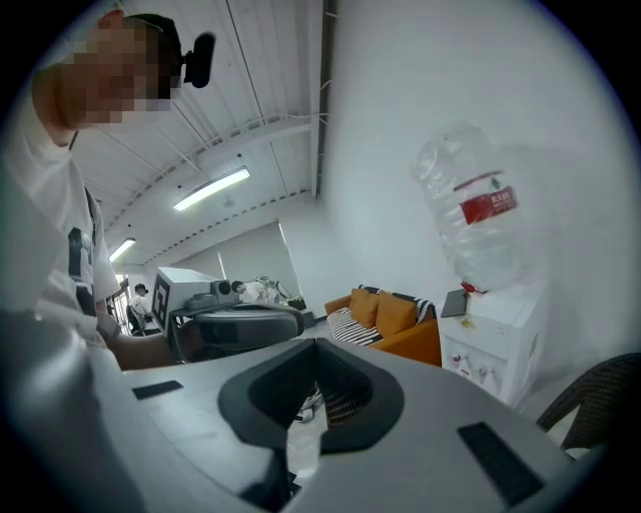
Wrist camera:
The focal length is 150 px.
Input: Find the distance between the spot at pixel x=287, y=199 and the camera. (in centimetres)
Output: The depth is 325.6 cm.
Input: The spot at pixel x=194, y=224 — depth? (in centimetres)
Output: 273.9 cm, roughly.
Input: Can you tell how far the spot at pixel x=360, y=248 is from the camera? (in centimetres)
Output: I'd estimate 198.1 cm.
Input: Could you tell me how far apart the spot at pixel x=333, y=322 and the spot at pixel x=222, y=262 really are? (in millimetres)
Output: Best guess: 2852 mm.
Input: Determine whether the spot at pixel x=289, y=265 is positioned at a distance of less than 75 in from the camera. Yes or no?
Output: No.
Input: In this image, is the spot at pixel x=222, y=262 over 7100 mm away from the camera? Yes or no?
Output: No.
